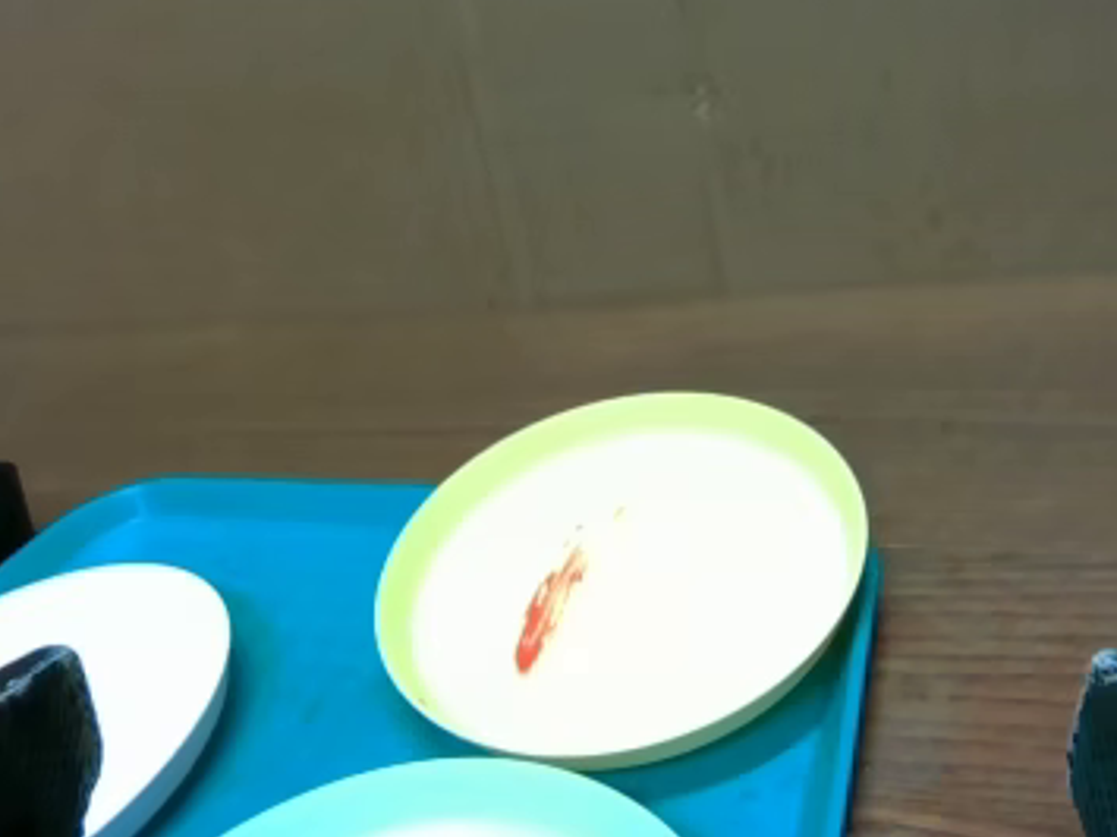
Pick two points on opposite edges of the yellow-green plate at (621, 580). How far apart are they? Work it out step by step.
Actual size: about 18.2 cm
Edges: (384, 661), (861, 502)
Apparent size = sqrt((861 - 384)^2 + (661 - 502)^2) = 503 px
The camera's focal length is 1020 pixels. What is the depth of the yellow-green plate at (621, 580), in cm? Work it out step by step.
Distance = focal length * actual size / apparent size = 1020 * 18.2 / 503 = 36.9 cm
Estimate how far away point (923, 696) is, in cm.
32.5
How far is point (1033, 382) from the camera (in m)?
0.485
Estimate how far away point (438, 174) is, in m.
0.701
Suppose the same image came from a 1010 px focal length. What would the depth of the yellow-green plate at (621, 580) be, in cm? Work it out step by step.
Distance = focal length * actual size / apparent size = 1010 * 18.2 / 503 = 36.5 cm
